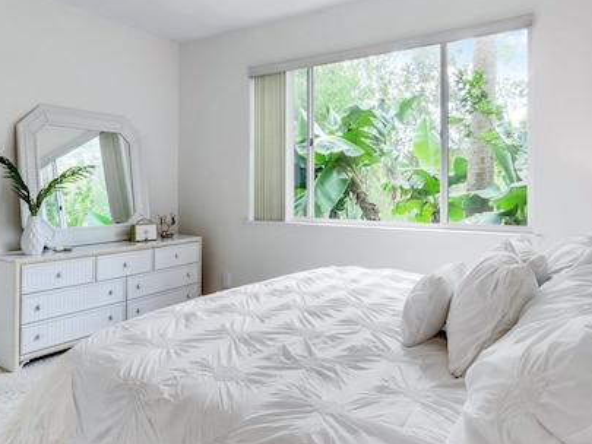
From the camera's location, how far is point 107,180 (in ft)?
12.4

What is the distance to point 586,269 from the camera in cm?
132

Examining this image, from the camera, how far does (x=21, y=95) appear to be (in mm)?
3266

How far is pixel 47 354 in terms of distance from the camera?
3.08m

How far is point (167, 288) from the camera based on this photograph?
3.79 meters

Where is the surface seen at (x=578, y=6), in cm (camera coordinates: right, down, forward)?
(172, -132, 269)

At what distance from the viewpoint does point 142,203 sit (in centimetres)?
402

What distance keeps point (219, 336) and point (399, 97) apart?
2645 mm

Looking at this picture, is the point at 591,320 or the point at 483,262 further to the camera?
the point at 483,262

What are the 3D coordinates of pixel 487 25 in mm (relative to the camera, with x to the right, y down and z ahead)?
(1277, -1317, 2930)

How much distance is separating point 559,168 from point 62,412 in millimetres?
2932

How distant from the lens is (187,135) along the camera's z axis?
4447 millimetres

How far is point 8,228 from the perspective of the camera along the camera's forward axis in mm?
3245

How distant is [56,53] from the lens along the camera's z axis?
346cm

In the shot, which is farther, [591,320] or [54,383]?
[54,383]

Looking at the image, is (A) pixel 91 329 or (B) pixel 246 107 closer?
(A) pixel 91 329

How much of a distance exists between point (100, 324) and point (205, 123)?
2.11 meters

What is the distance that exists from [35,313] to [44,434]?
175 centimetres

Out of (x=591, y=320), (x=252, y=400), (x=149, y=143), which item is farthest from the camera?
(x=149, y=143)

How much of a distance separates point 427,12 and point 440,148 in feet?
3.23

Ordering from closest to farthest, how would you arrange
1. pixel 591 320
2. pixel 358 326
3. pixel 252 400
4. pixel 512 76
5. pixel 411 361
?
pixel 591 320, pixel 252 400, pixel 411 361, pixel 358 326, pixel 512 76

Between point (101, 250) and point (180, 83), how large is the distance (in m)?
2.07

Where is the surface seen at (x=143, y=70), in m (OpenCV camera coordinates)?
(-1.47, -1.46, 4.15)
